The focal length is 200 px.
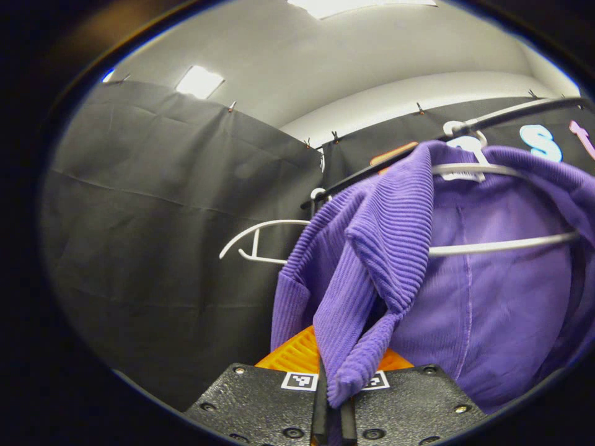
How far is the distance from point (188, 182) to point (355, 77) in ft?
7.279

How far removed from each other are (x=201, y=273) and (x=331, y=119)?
2216 mm

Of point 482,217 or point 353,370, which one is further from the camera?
point 482,217

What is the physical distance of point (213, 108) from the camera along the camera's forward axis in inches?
31.28

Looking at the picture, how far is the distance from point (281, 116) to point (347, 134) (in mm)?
1770

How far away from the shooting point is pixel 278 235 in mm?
823

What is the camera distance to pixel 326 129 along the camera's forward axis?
1.984 metres

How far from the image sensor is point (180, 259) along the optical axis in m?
0.568

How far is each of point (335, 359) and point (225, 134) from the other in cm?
98.2

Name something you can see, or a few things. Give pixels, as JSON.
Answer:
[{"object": "empty white hanger", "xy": [257, 238]}, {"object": "purple ribbed jacket", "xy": [486, 297]}, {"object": "black rail", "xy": [522, 109]}]

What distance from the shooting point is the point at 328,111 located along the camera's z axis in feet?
6.855

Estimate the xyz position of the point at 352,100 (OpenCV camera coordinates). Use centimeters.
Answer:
(57.7, -168.4, 189.0)

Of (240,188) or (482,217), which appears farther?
(240,188)

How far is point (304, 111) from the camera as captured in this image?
228.9 centimetres

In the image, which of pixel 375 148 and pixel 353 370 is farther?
pixel 375 148

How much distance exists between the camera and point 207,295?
583mm

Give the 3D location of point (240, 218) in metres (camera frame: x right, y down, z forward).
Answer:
(-0.224, -0.018, 0.748)

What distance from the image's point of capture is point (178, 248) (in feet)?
1.888
